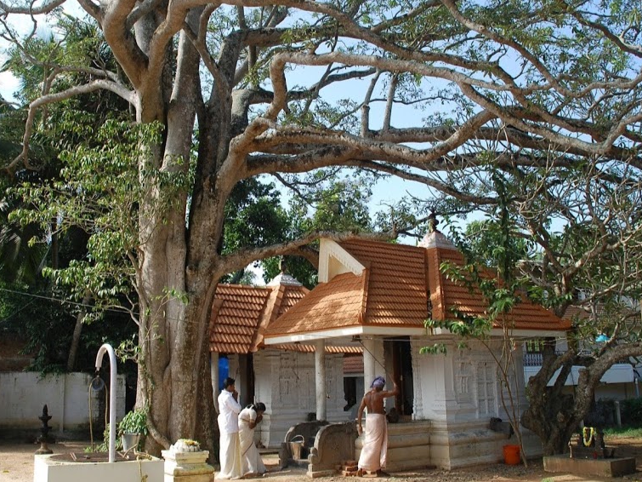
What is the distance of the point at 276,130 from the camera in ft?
36.4

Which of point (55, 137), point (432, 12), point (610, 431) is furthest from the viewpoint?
point (610, 431)

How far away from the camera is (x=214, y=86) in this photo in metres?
12.8

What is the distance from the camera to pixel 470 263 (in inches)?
462

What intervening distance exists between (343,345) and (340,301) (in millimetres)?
1486

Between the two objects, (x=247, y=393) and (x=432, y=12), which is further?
(x=247, y=393)

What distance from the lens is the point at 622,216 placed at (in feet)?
34.3

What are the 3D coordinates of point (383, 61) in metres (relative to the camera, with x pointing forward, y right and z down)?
(9.74, 0.86, -2.46)

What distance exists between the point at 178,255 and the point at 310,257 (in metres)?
3.27

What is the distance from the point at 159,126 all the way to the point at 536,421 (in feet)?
26.0

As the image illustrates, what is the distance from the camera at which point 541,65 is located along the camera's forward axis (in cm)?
910

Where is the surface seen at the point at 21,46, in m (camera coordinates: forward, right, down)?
(11.25, -4.88, -3.17)

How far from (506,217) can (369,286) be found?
2.49 m

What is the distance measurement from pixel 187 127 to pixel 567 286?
6.85 meters

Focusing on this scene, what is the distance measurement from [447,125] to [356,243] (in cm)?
268

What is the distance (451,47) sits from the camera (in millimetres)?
11850

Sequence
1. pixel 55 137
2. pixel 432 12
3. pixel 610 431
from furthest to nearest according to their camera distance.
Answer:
pixel 610 431 → pixel 55 137 → pixel 432 12

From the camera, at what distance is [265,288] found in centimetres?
1567

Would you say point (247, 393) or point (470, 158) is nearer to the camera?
point (470, 158)

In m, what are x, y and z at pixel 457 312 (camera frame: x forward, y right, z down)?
(11.19, 2.13, 1.11)

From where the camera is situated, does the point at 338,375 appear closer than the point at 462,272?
No

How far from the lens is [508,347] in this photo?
12.1 metres

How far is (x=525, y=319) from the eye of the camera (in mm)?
12678
